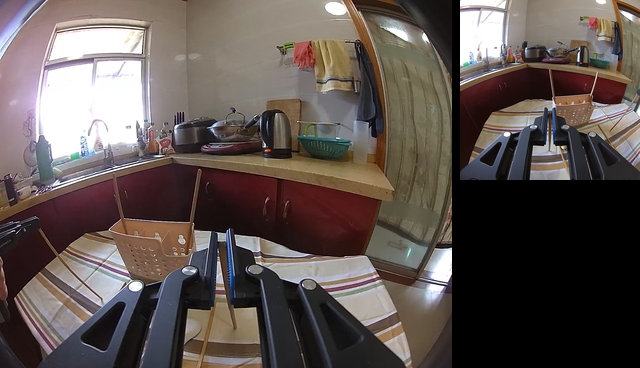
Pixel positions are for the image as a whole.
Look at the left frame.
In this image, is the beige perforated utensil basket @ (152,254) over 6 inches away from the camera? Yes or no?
Yes.
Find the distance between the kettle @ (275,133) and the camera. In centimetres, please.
72.0 centimetres.
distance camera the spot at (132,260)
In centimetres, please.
32.9 centimetres.
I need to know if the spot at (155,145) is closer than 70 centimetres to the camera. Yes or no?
No.
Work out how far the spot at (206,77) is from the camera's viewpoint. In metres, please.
1.391 metres.
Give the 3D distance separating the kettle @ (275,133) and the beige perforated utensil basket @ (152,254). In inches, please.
27.0 inches.
